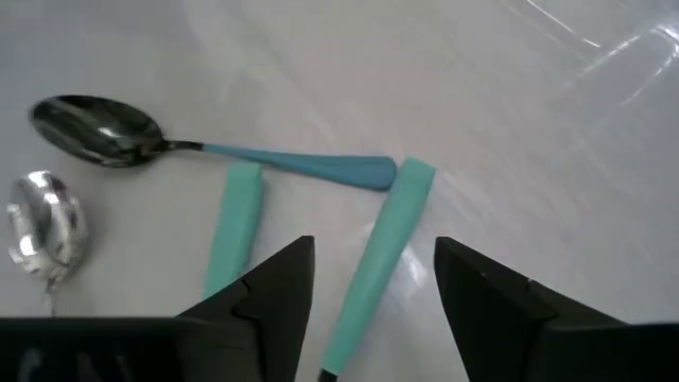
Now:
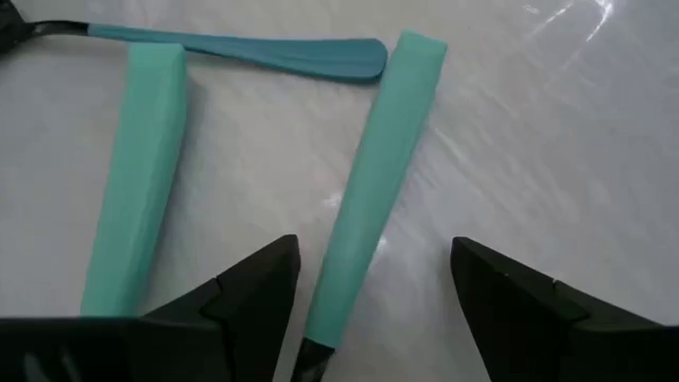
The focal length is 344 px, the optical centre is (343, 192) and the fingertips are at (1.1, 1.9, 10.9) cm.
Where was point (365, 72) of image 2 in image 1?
[380, 183]
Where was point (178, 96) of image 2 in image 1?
[255, 197]
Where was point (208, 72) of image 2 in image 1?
[273, 174]
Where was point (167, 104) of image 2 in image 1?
[249, 205]
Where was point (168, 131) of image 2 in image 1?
[249, 217]
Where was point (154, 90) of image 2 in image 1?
[242, 196]
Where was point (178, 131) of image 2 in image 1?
[254, 220]
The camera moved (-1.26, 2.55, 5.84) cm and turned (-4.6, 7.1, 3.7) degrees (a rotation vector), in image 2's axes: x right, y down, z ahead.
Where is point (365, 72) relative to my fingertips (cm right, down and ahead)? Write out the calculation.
In image 1: (380, 183)
Lens distortion: small
Corrected for the turn = (380, 183) rotated by (4.6, -7.1, -3.7) degrees = (336, 154)
Parallax in y = 154 − 72 = 82 px
Pixels from centre = 154 − 192 = -38 px
Depth = (focal length × move down − pixels from centre × move ahead) / parallax = (344 × 2.55 − (-38) × 5.84) / 82 = (877.2 − (-221.92)) / 82 = 1099.12 / 82 = 13.4 cm
Right of the camera = (x − centre x) × depth / focal length = (365 − 343) × 13.4 / 344 = 0.9 cm
Down from the camera = (y − centre y) × depth / focal length = (72 − 192) × 13.4 / 344 = -4.7 cm
Offset = (right, down, depth) − fingertips = (0.9, -4.7, 13.4) − (1.1, 1.9, 10.9) = (-0.2, -6.6, 2.5) cm
Would closing now pinch that exact spot? no
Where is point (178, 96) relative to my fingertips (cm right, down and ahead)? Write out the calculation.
In image 1: (255, 197)
Lens distortion: small
Corrected for the turn = (255, 197) rotated by (4.6, -7.1, -3.7) degrees = (207, 176)
Parallax in y = 176 − 96 = 80 px
Pixels from centre = 176 − 192 = -16 px
Depth = (focal length × move down − pixels from centre × move ahead) / parallax = (344 × 2.55 − (-16) × 5.84) / 80 = (877.2 − (-93.44)) / 80 = 970.64 / 80 = 12.1 cm
Right of the camera = (x − centre x) × depth / focal length = (178 − 343) × 12.1 / 344 = -5.8 cm
Down from the camera = (y − centre y) × depth / focal length = (96 − 192) × 12.1 / 344 = -3.4 cm
Offset = (right, down, depth) − fingertips = (-5.8, -3.4, 12.1) − (1.1, 1.9, 10.9) = (-6.9, -5.3, 1.2) cm
Would closing now pinch that exact spot? no
